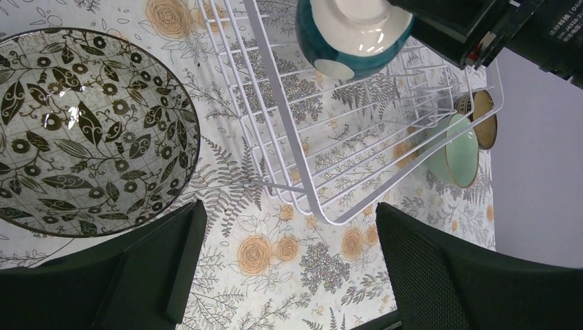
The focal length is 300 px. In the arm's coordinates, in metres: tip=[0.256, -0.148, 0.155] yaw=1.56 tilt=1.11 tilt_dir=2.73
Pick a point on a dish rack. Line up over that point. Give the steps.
Dish rack: pixel (331, 161)
Spot straight below the gripper: (190, 201)
Error right in the picture ≈ 0.174 m
Error up in the picture ≈ 0.049 m
Picture right, in the arm's axes = (cos(yaw), sin(yaw)) = (cos(1.56), sin(1.56)) = (0.011, 1.000)
Picture up, in the arm's axes = (-sin(yaw), cos(yaw)) = (-1.000, 0.011)
Move = error right × picture right + error up × picture up = 0.174 × (0.011, 1.000) + 0.049 × (-1.000, 0.011) = (-0.047, 0.175) m
New position = tip + move = (0.256, -0.148) + (-0.047, 0.175) = (0.209, 0.027) m
Length of the move = √((-0.047)² + 0.175²) = 0.181 m
Lined up before the move (within 0.02 m)? 0.181 ≥ 0.02, so no
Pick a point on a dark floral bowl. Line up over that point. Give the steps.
Dark floral bowl: pixel (100, 130)
Spot straight below the gripper: (190, 201)
Error right in the picture ≈ -0.075 m
Error up in the picture ≈ 0.051 m
Picture right, in the arm's axes = (cos(yaw), sin(yaw)) = (cos(1.56), sin(1.56)) = (0.011, 1.000)
Picture up, in the arm's axes = (-sin(yaw), cos(yaw)) = (-1.000, 0.011)
Move = error right × picture right + error up × picture up = -0.075 × (0.011, 1.000) + 0.051 × (-1.000, 0.011) = (-0.052, -0.074) m
New position = tip + move = (0.256, -0.148) + (-0.052, -0.074) = (0.204, -0.222) m
Length of the move = √((-0.052)² + (-0.074)²) = 0.090 m
Lined up before the move (within 0.02 m)? 0.090 ≥ 0.02, so no
